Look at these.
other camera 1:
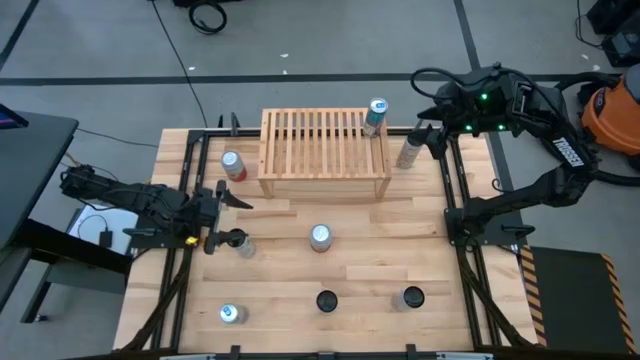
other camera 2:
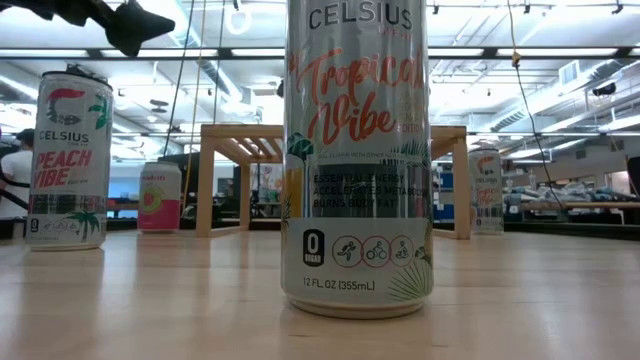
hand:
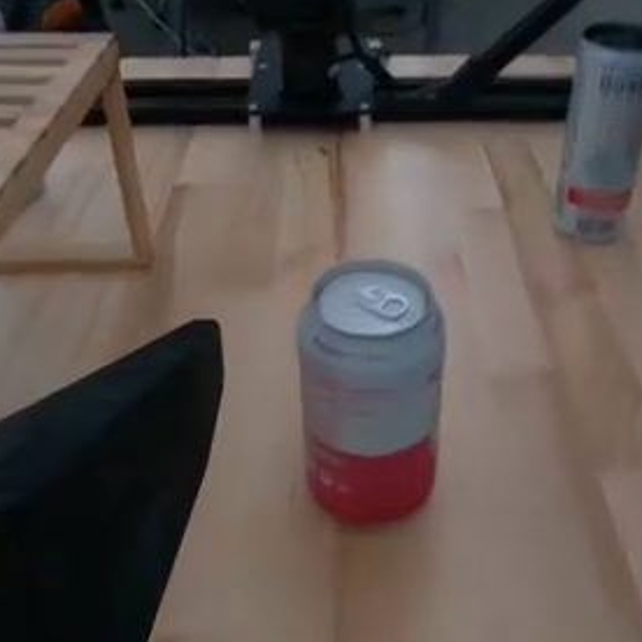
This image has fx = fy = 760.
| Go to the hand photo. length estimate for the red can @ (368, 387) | 13 centimetres |
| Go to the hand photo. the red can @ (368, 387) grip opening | 6 centimetres |
